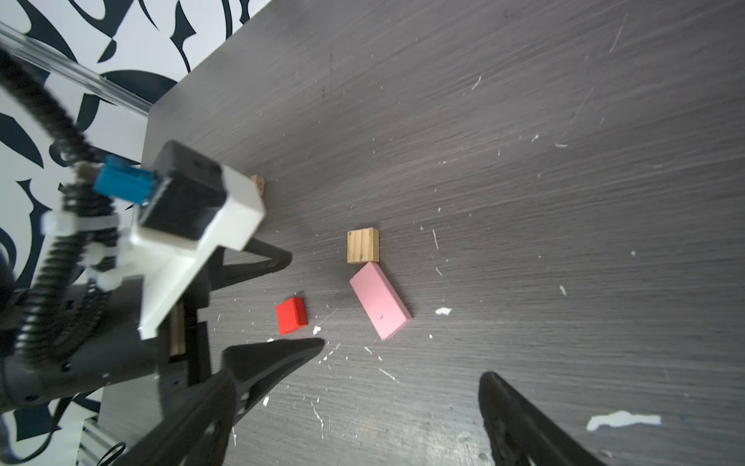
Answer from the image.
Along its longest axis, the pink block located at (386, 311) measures 2.3 inches.
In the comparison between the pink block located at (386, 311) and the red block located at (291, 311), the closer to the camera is the pink block.
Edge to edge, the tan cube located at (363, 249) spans 1.2 inches.
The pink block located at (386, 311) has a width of 1.3 inches.
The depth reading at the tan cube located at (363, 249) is 9.8 inches.
